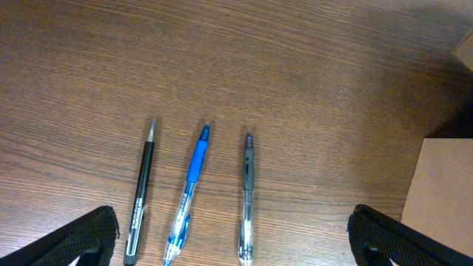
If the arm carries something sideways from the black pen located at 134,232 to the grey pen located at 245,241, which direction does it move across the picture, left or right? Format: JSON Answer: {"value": "right"}
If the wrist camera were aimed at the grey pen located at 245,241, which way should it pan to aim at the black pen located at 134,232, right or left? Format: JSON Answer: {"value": "left"}
